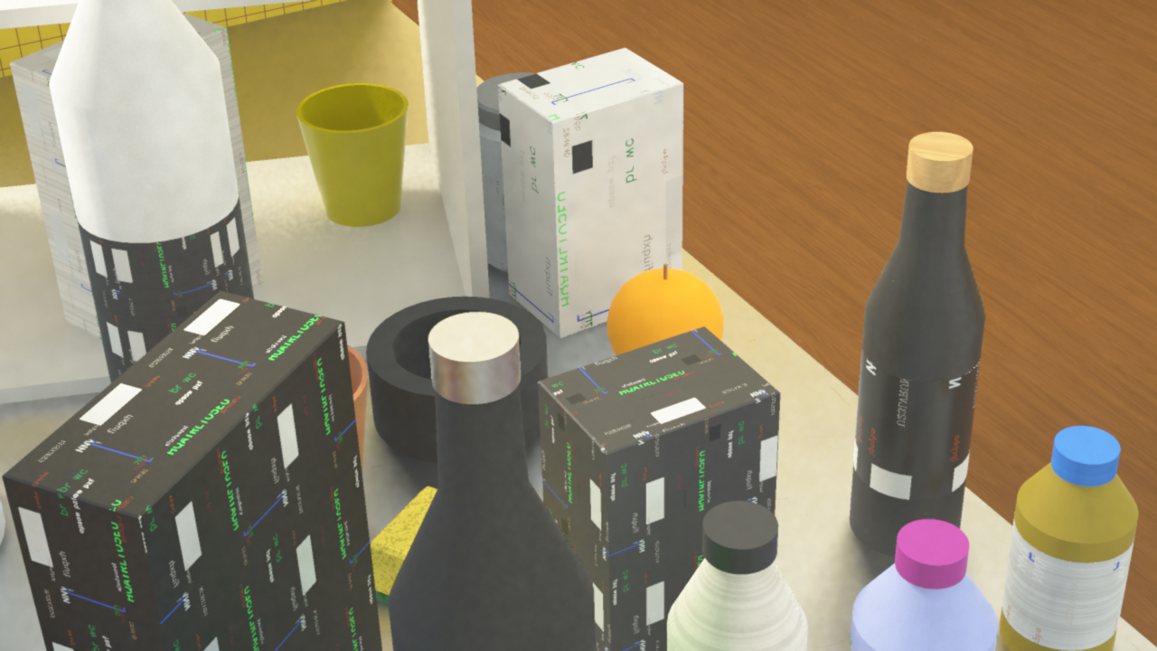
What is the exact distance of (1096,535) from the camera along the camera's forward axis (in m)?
0.829

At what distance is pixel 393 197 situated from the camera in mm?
1240

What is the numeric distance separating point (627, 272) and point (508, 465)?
0.542 meters

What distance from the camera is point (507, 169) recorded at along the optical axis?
112.2 centimetres

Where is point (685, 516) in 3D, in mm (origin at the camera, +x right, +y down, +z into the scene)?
(49, 88, 817)

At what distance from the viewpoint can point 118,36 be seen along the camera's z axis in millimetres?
895

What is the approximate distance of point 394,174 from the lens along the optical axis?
1228mm

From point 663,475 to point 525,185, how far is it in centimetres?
35.4

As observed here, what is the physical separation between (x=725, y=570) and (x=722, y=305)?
47.8 centimetres

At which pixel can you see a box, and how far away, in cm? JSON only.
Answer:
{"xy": [653, 470], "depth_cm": 79.2}

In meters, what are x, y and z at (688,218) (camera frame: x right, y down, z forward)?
(0.154, -0.150, 2.488)

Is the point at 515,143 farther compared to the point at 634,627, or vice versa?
the point at 515,143

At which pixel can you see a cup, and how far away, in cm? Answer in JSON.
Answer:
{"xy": [356, 157], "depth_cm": 120.1}

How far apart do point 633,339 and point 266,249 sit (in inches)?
11.82

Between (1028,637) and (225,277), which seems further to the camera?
(225,277)

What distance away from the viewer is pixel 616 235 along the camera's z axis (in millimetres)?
1119

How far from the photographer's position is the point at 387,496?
100.3 centimetres

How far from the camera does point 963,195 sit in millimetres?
850

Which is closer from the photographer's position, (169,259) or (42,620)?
(42,620)
